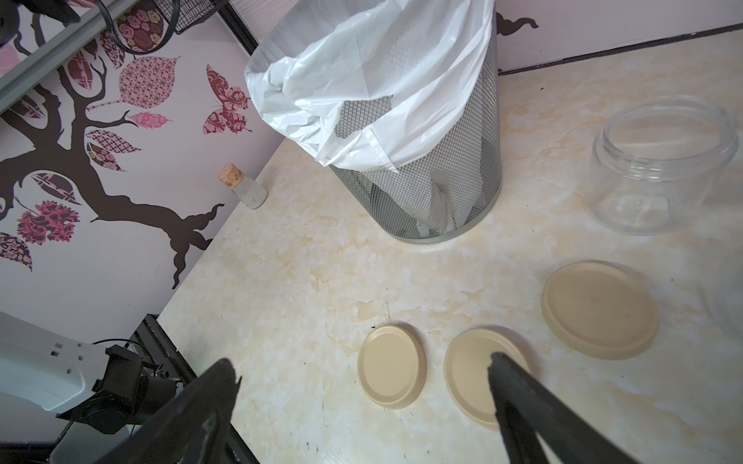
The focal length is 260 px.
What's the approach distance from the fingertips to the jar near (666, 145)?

0.179 meters

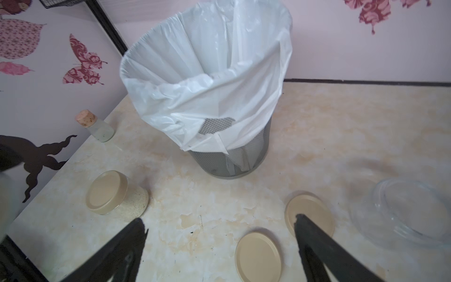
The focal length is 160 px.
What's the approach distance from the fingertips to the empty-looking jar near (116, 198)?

0.171 meters

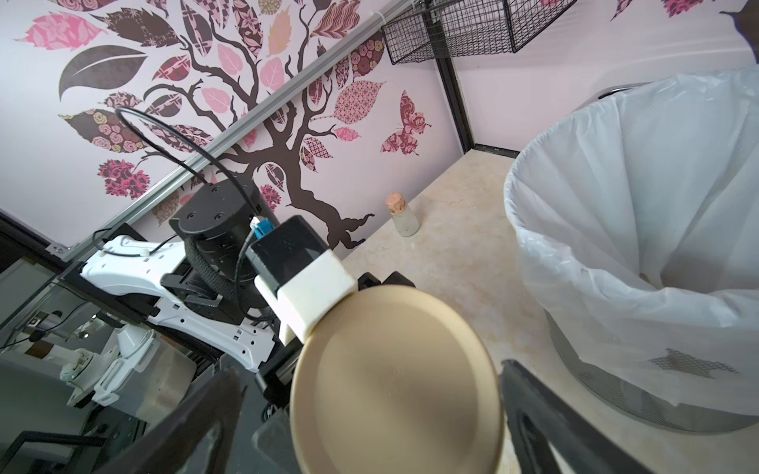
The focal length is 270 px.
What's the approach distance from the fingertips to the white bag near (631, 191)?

0.260 meters

